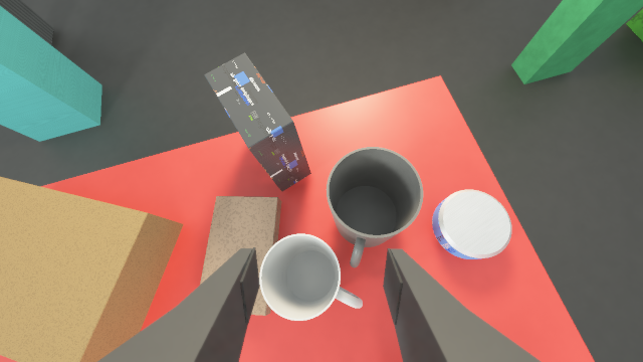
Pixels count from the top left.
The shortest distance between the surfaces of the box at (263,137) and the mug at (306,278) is 8 cm.
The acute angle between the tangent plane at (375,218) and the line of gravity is 90 degrees.
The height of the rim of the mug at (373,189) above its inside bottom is 11 cm.
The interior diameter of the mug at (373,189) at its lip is 9 cm.
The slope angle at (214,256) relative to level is 0 degrees.
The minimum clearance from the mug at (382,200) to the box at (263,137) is 5 cm.
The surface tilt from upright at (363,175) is 2 degrees.
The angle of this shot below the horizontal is 70 degrees.
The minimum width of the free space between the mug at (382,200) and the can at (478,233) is 4 cm.
